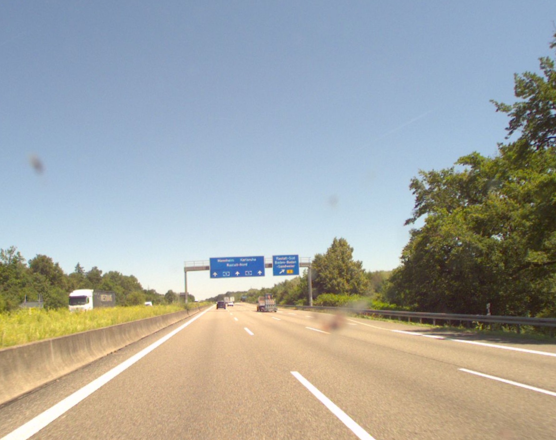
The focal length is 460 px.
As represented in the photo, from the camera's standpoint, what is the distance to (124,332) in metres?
15.6

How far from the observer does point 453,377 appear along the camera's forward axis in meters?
8.98

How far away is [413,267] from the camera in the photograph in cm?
3818

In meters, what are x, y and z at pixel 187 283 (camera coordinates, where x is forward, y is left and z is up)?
(74.86, 15.54, -10.56)

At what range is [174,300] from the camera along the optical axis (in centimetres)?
4656

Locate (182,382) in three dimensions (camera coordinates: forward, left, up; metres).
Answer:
(8.21, 1.83, -3.04)

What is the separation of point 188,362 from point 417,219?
118ft

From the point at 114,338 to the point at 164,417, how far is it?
30.5ft

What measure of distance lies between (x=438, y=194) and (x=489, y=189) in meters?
6.25

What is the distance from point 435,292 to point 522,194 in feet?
29.1

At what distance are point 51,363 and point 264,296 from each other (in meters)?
64.4

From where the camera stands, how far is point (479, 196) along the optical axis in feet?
138

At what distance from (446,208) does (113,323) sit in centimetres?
3520

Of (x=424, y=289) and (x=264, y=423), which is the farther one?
(x=424, y=289)

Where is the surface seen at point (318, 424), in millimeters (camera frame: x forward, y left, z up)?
(5456, -487, -2496)

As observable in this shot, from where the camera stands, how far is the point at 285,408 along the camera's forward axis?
247 inches

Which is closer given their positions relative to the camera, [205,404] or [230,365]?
[205,404]

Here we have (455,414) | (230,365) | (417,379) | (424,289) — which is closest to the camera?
(455,414)

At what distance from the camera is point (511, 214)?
1373 inches

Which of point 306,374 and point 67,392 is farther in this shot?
point 306,374

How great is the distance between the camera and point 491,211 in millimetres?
34949

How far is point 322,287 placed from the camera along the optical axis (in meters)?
80.4

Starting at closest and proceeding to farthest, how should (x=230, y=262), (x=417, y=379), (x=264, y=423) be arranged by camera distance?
(x=264, y=423) → (x=417, y=379) → (x=230, y=262)
